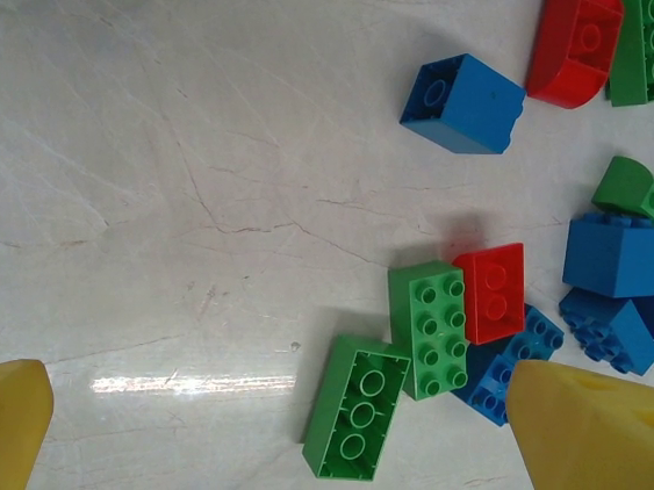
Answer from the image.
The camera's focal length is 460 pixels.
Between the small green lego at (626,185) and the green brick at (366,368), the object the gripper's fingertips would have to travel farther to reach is the small green lego.
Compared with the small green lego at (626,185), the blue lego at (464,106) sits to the left in the photo.
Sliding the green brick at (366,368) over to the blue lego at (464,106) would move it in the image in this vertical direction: up.
